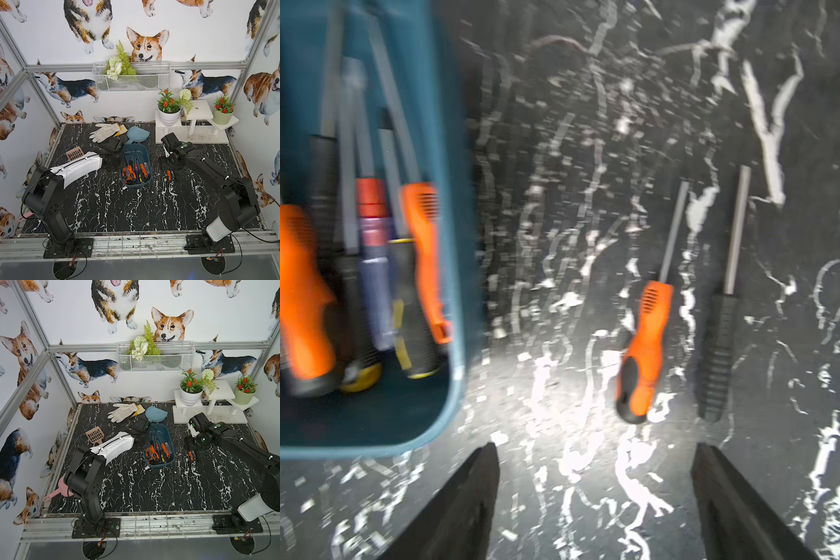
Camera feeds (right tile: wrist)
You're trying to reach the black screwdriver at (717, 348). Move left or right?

Looks like right.

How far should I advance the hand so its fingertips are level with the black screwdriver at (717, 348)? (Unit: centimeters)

Around 9.0 cm forward.

